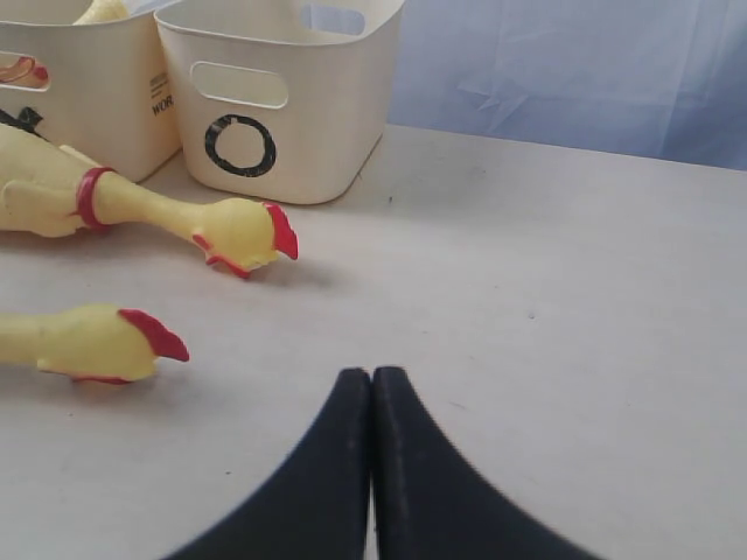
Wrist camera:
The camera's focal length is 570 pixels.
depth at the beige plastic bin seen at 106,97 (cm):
46.2
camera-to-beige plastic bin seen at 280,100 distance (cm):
46.1
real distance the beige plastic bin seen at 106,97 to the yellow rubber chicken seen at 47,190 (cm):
9.6
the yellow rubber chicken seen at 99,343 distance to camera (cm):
29.9
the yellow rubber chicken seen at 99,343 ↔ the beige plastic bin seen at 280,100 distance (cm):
24.4
